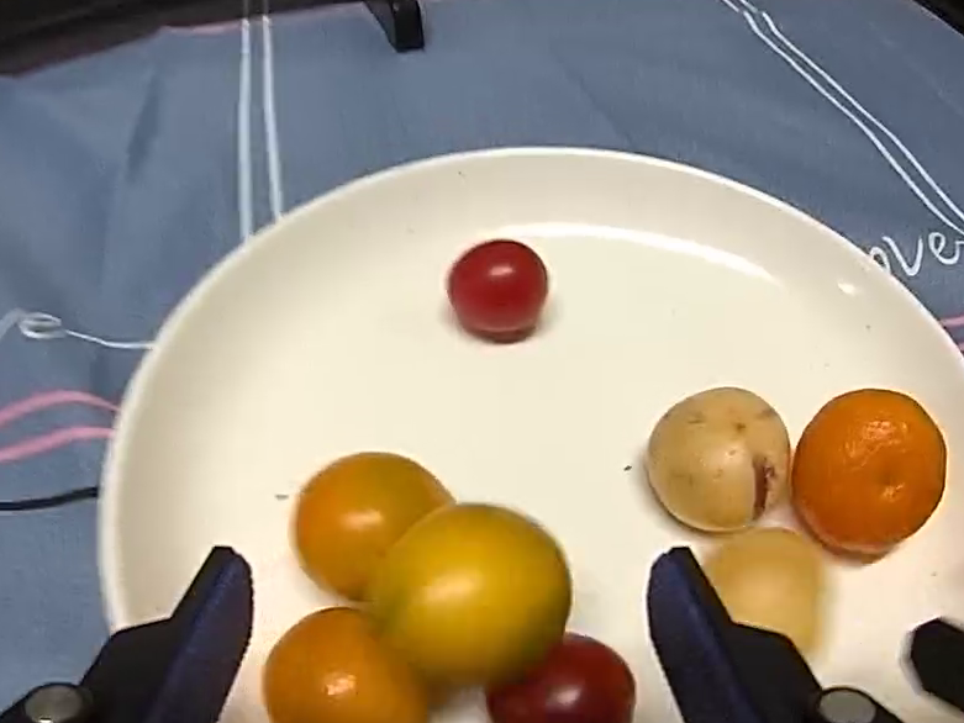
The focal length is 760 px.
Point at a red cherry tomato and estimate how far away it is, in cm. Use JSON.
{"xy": [498, 284], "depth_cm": 23.2}
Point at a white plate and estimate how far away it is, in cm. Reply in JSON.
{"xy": [320, 344], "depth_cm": 24.1}
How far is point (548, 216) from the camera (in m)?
0.272
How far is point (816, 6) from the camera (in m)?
0.444
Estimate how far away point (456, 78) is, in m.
0.390
